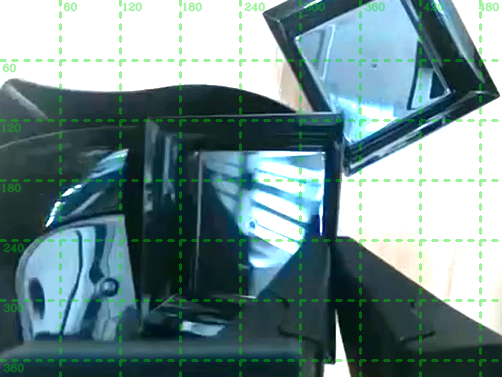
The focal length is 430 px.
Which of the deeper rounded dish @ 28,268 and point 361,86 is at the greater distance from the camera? point 361,86
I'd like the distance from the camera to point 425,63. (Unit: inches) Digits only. 5.8
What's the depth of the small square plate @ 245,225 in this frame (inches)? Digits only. 4.6
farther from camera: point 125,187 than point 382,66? Nope
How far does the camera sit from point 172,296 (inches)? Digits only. 4.6
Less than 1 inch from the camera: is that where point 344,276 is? Nope
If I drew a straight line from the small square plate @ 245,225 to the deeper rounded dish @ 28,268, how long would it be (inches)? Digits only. 2.5
